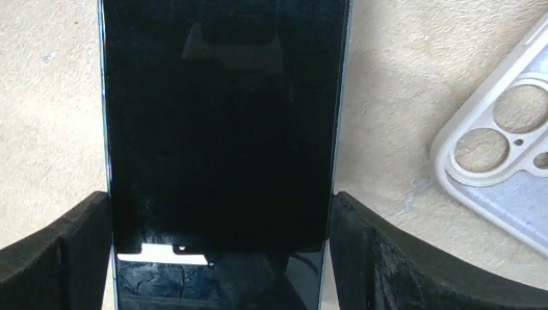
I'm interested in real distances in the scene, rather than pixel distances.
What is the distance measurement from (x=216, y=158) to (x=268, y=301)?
2.08 inches

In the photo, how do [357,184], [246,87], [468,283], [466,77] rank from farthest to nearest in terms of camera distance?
[357,184] → [466,77] → [246,87] → [468,283]

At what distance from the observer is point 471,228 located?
0.171 m

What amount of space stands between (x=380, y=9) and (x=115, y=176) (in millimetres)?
98

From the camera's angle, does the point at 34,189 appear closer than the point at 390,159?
No

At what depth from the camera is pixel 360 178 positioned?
171 millimetres

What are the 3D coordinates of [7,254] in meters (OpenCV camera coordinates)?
(-0.055, 0.021, 0.088)

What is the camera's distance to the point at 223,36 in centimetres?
12.6

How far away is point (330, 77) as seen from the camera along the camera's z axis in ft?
0.432

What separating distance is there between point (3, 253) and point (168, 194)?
2.22 inches

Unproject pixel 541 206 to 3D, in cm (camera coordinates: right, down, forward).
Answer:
(8.9, 1.7, 16.1)

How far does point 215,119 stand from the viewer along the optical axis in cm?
13.2

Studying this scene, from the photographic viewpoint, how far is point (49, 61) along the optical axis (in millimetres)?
174

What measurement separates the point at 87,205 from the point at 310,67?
0.244ft

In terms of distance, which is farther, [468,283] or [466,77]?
[466,77]

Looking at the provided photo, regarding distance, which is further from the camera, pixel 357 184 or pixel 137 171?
pixel 357 184

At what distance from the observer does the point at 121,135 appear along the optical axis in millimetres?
131

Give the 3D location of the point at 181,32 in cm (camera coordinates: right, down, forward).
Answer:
(-2.6, -3.4, 12.4)

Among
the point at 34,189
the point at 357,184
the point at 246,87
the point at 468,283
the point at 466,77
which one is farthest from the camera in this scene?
the point at 34,189

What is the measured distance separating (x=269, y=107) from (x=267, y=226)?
3.8 centimetres

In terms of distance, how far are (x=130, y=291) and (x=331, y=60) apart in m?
0.098

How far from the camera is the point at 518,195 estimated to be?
160mm

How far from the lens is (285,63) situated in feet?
0.424
